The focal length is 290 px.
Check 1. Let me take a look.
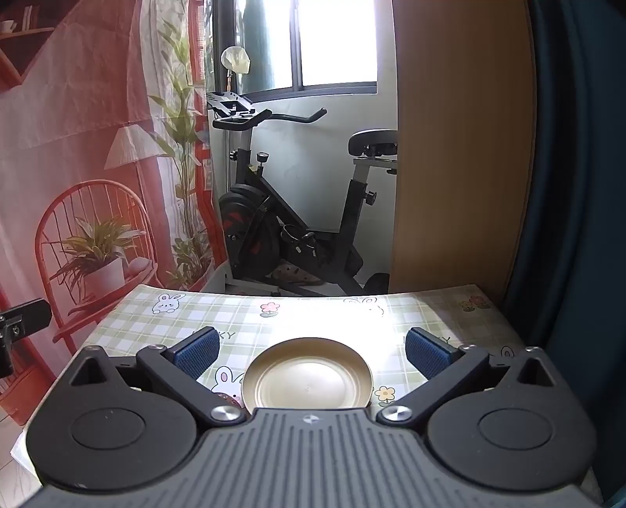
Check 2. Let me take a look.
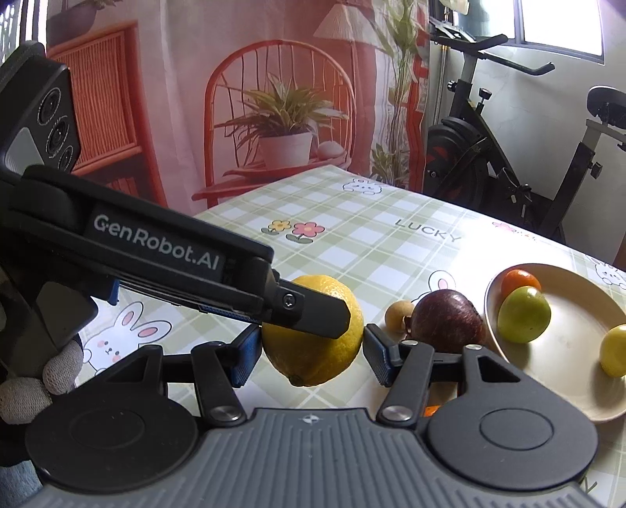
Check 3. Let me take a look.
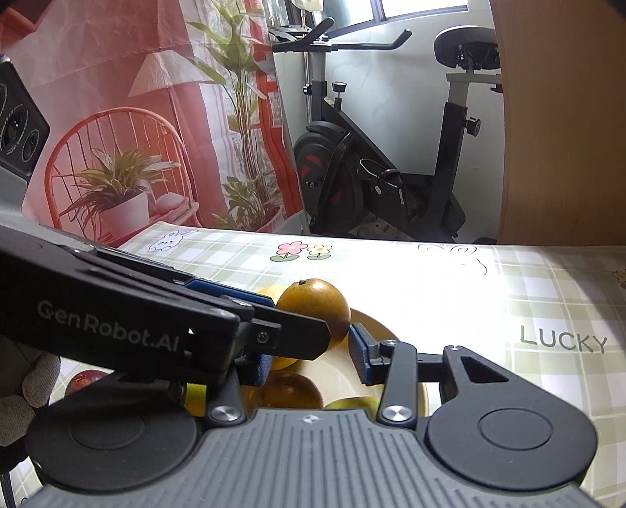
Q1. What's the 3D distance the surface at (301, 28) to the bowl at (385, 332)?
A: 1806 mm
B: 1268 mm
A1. B: 1268 mm

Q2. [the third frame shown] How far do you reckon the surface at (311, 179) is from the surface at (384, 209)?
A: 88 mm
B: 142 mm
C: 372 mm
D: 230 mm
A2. C: 372 mm

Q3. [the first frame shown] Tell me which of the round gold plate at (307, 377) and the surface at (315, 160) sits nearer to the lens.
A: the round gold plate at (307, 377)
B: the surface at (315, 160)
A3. A: the round gold plate at (307, 377)

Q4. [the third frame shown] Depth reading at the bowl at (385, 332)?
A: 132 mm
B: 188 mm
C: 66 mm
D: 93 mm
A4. B: 188 mm

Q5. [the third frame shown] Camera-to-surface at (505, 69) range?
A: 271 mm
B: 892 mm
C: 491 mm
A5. A: 271 mm

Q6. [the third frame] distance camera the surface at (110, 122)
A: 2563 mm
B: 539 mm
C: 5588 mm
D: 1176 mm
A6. B: 539 mm

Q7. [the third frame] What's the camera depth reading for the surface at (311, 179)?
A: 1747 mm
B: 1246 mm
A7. B: 1246 mm

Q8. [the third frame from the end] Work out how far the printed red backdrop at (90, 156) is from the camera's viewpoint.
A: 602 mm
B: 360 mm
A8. A: 602 mm

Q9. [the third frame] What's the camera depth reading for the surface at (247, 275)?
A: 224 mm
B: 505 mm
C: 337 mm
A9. C: 337 mm

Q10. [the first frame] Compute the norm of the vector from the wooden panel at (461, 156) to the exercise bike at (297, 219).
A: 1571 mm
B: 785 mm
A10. B: 785 mm

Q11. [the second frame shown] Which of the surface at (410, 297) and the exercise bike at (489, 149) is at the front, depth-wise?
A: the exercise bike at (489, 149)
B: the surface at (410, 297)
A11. B: the surface at (410, 297)

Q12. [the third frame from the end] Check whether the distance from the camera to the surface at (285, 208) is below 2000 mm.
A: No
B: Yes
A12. B: Yes

